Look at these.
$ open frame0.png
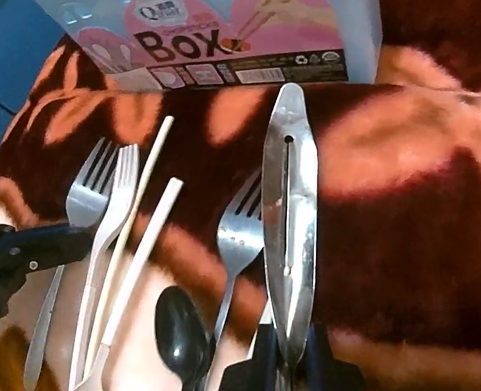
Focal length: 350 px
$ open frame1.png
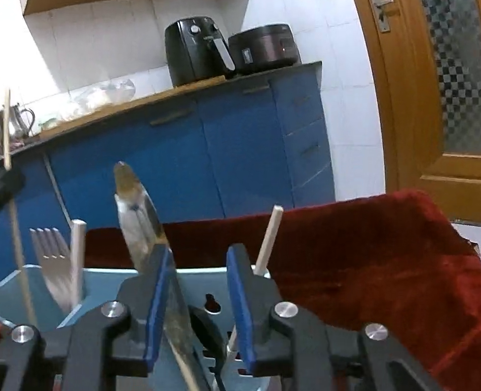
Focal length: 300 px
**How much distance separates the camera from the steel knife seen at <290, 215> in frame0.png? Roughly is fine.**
~124 mm.

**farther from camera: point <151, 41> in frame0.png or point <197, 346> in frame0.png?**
Point <151, 41> in frame0.png.

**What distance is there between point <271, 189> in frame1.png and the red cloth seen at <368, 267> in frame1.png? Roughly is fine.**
~901 mm.

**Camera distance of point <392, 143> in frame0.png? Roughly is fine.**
~141 mm.

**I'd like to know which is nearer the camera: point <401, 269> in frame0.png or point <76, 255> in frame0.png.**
Point <401, 269> in frame0.png.

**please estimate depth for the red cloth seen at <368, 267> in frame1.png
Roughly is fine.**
~273 mm.

